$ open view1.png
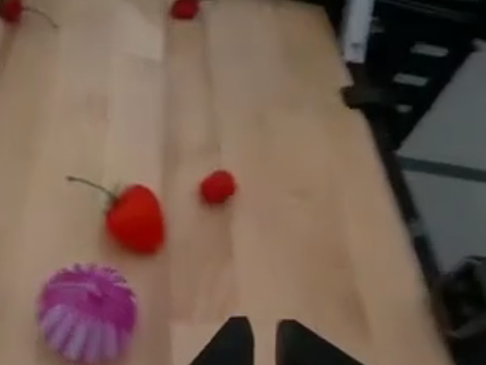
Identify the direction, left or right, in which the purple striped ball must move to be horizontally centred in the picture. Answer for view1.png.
right
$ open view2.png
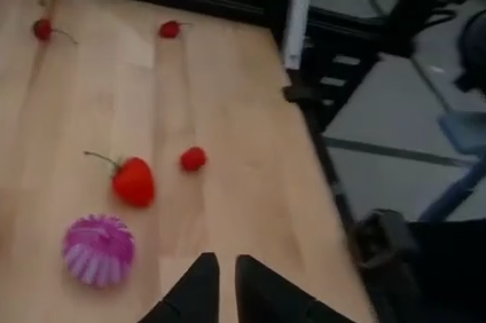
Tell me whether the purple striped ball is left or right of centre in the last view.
left
